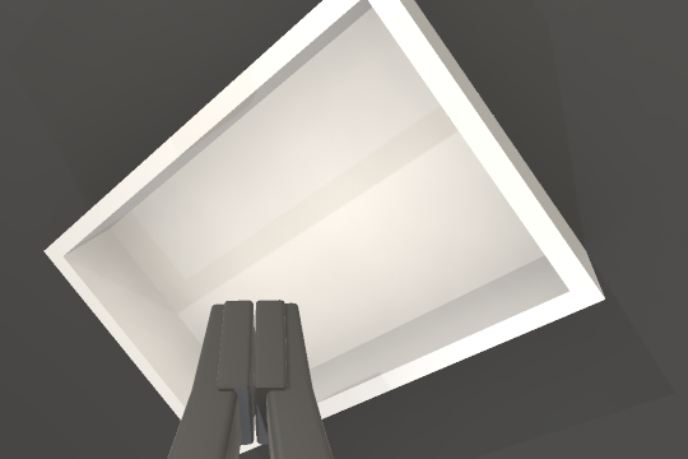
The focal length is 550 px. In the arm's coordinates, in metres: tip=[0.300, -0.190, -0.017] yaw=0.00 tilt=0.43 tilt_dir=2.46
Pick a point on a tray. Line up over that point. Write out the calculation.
Tray: pixel (333, 216)
Where the gripper would land: (306, 258)
Gap right in the image ~ 0.007 m
Gap up in the image ~ 0.014 m
Image right, in the arm's axes = (cos(yaw), sin(yaw)) = (cos(0.00), sin(0.00)) = (1.000, 0.000)
Image up, in the arm's axes = (-sin(yaw), cos(yaw)) = (0.000, 1.000)
Move = gap right * image right + gap up * image up = 0.007 * (1.000, 0.000) + 0.014 * (0.000, 1.000) = (0.007, 0.014) m
Goal = tip + move = (0.300, -0.190) + (0.007, 0.014) = (0.307, -0.176) m
Length of the move = sqrt(0.007**2 + 0.014**2) = 0.016 m
Lined up already (within 0.02 m)? 0.016 < 0.02, so yes
